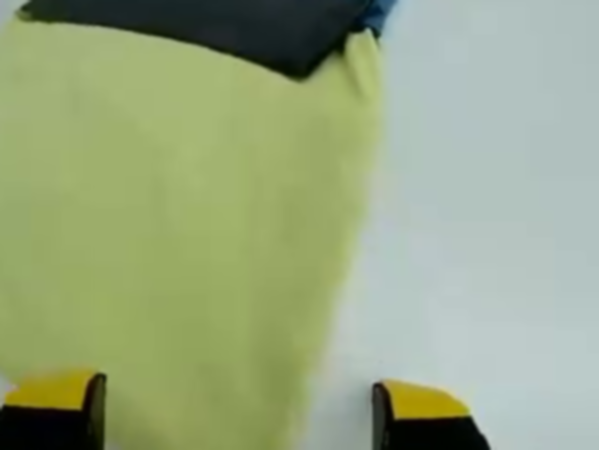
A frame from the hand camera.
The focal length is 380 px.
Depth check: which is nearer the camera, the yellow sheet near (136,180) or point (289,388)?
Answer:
point (289,388)
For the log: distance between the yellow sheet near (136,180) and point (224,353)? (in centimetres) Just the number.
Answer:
8.9
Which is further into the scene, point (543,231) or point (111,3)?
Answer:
point (111,3)
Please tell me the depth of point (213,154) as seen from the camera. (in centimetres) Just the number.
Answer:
17.0
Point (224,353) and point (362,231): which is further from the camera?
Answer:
point (362,231)
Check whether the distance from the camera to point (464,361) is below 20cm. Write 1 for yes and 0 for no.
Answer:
1
